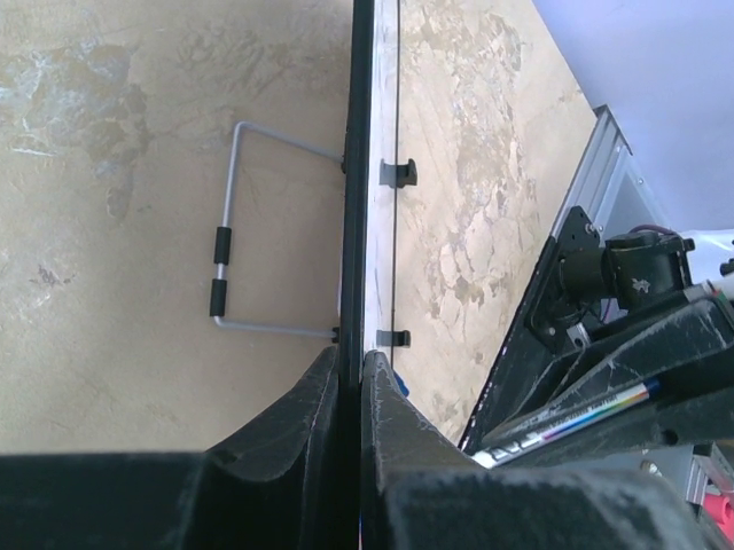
**Question:** How far back from the lens is pixel (529,424)?
(a) 24.2 cm
(b) 13.6 cm
**Answer:** a

**Question:** distance from pixel (634,45) to pixel (48,163)?
(a) 100.0 cm
(b) 208.4 cm
(c) 69.2 cm
(d) 144.3 cm
**Answer:** c

**Question:** Does the camera see pixel (48,163) at a greater distance than pixel (504,36)?
(a) Yes
(b) No
**Answer:** b

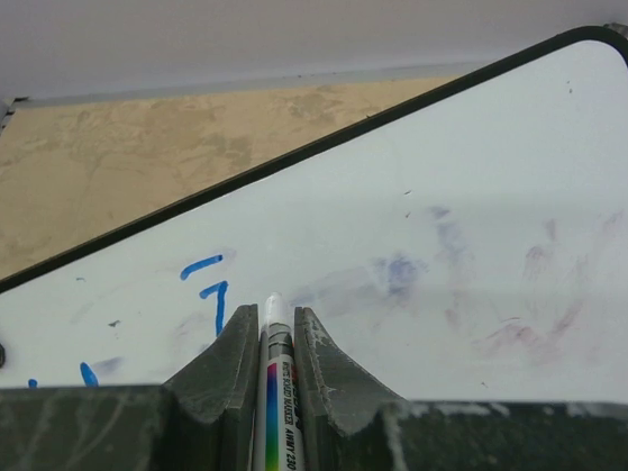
**Question:** How far back from the lens is pixel (525,110)?
(a) 13.1 cm
(b) 21.1 cm
**Answer:** b

**Question:** distance from pixel (521,133) to pixel (319,217)?
(a) 23.5 cm
(b) 9.4 cm
(c) 14.8 cm
**Answer:** b

**Question:** Does the camera see pixel (354,142) at a greater distance than pixel (199,175)?
(a) Yes
(b) No
**Answer:** b

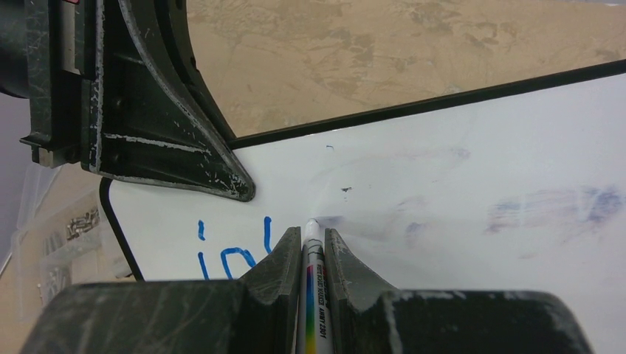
**Question:** How far back from the lens is pixel (366,162)?
(a) 4.0 cm
(b) 35.5 cm
(c) 17.2 cm
(d) 8.3 cm
**Answer:** c

**Question:** distance from pixel (390,147) to pixel (427,220)?
(a) 4.6 cm
(b) 2.2 cm
**Answer:** a

**Question:** Does the camera see pixel (142,45) at a greater distance than pixel (330,321)?
(a) No
(b) Yes
**Answer:** b

